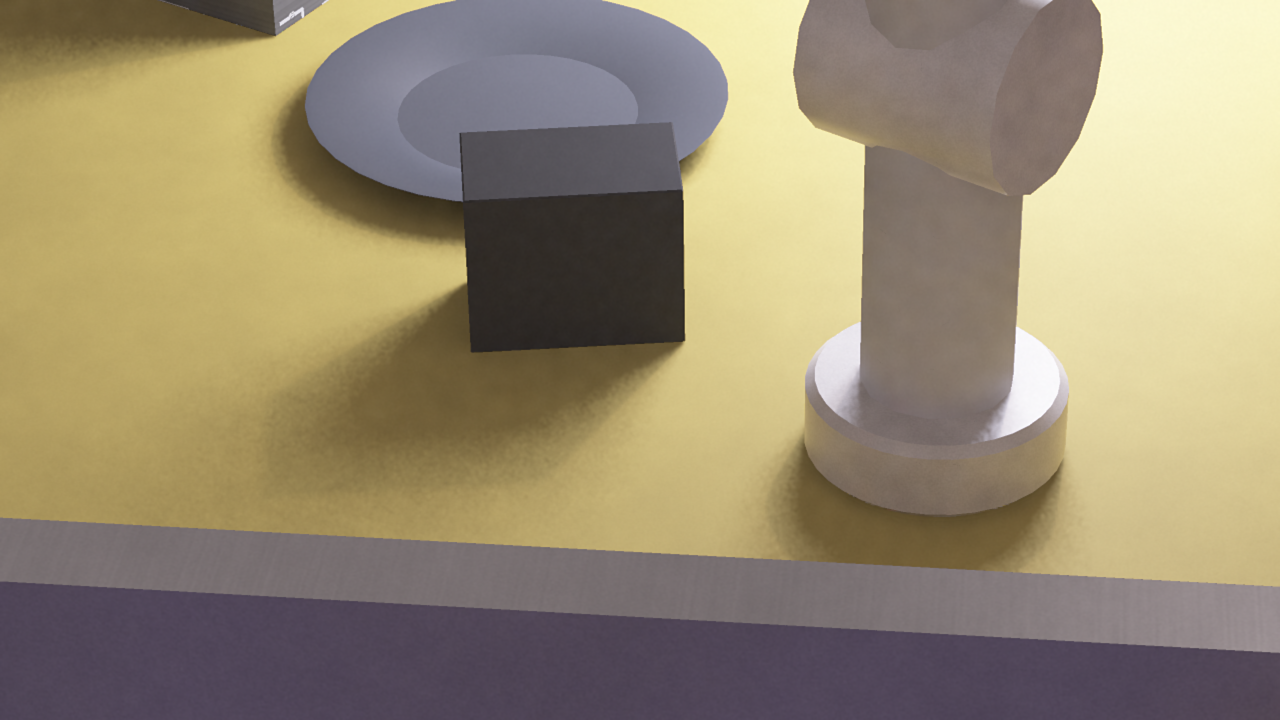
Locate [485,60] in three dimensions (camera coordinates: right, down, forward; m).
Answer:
(-0.076, -0.147, 1.702)

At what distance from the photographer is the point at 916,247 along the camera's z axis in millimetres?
1346

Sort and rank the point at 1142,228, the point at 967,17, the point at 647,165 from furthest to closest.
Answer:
the point at 1142,228 → the point at 647,165 → the point at 967,17

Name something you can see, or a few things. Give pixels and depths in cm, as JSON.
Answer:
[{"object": "plate", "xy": [505, 81], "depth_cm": 168.4}]

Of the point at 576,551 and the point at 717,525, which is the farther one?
the point at 717,525

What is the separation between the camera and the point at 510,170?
1.473 meters

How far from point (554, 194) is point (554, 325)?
64mm

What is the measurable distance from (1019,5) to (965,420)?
186 millimetres

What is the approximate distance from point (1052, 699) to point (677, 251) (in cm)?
83.2

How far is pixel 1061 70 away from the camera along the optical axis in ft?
4.307

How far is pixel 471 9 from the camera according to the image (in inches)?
67.97

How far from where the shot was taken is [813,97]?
1.331 m

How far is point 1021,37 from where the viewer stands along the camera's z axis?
1277mm

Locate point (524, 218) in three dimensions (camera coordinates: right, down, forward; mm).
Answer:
(-49, -59, 1459)

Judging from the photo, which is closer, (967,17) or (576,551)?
(576,551)

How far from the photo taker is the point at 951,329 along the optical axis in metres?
1.364

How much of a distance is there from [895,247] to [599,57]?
381 millimetres

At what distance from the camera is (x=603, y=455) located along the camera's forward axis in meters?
1.431
